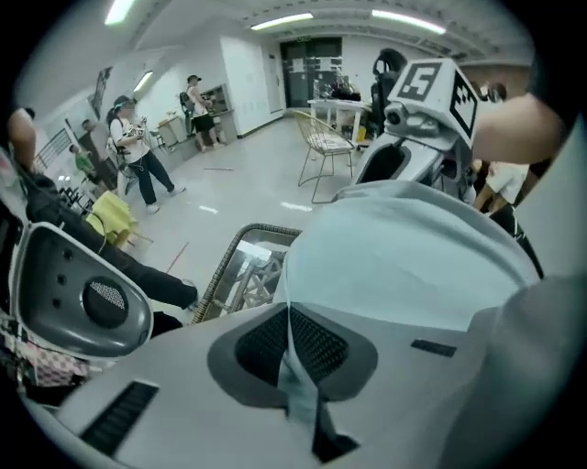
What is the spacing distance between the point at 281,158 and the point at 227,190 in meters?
0.942

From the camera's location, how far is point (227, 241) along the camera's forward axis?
1111mm

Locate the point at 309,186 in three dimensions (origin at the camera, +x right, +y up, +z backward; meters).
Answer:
(0.209, 0.521, -1.426)

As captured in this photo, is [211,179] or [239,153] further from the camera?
[239,153]

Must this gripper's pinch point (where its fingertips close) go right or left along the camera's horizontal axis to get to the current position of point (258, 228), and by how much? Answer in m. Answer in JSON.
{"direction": "left", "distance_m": 0.073}

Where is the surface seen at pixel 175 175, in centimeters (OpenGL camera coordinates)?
(-218.6, 114.1, -207.5)

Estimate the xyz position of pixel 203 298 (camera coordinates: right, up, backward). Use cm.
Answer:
(-14.8, -10.9, -20.1)

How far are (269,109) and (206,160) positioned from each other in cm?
246.4

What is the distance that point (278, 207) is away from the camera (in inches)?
50.53

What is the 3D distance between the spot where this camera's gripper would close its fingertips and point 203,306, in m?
0.190

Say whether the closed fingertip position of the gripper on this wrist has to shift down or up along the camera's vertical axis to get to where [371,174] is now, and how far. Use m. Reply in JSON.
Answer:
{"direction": "up", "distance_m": 0.134}

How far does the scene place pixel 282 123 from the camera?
10.765 feet

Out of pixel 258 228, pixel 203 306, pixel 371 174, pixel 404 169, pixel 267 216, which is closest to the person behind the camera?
pixel 404 169

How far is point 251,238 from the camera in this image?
274 millimetres

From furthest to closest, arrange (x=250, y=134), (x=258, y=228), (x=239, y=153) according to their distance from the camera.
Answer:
(x=250, y=134)
(x=239, y=153)
(x=258, y=228)

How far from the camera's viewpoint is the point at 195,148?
8.676 feet

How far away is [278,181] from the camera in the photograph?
1.527m

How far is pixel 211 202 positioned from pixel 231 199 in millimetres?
254

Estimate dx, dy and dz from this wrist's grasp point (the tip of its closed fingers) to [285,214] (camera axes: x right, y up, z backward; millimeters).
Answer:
(-47, 233, -1112)

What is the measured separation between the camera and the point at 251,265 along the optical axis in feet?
0.810

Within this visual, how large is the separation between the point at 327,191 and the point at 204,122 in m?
2.965

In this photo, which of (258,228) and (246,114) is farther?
(246,114)

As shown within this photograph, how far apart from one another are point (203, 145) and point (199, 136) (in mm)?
207

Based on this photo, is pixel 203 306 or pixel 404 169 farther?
pixel 203 306

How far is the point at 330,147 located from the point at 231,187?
120.1 centimetres

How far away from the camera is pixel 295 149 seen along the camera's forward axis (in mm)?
2036

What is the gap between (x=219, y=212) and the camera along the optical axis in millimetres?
1319
